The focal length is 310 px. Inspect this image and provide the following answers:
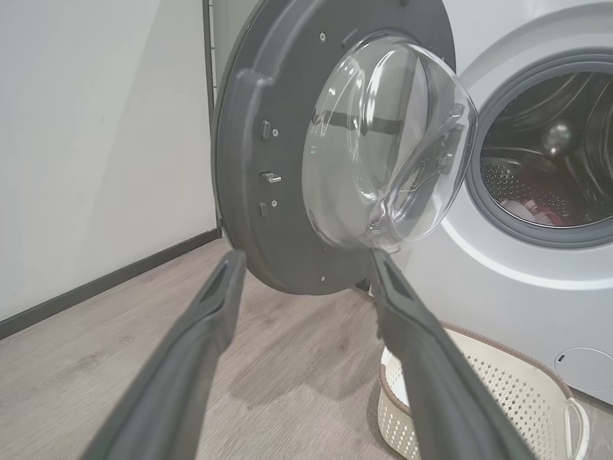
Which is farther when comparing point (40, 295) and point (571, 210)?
point (40, 295)

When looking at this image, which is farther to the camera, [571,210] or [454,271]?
[454,271]

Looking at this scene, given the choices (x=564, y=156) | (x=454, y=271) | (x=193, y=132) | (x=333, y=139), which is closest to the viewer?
(x=333, y=139)

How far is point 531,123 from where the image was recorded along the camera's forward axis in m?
0.532

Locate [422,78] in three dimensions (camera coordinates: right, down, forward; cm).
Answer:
(14.2, -18.6, 37.4)

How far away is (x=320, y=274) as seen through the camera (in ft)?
1.501

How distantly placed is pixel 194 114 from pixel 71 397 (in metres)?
0.754

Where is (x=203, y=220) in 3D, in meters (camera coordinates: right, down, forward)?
(-0.360, -0.035, 1.101)

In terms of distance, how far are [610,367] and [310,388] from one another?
1.956 ft

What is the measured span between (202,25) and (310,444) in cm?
102.1

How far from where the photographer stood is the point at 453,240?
2.202 feet

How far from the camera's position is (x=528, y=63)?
0.486 m

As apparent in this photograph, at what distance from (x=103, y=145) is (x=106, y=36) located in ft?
0.807

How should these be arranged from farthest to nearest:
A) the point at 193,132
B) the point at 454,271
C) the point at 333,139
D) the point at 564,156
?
the point at 193,132
the point at 454,271
the point at 564,156
the point at 333,139

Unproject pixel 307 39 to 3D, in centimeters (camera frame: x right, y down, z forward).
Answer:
(0.1, -18.1, 29.1)

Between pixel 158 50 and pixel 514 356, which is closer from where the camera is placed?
pixel 514 356

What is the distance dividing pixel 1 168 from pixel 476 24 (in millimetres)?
944

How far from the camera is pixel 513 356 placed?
56.0 centimetres

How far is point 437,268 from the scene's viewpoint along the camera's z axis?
2.366 feet

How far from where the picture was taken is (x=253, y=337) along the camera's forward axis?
2.555 feet

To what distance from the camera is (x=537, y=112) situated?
517 millimetres

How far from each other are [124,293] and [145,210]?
0.816 ft

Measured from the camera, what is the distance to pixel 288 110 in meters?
0.309
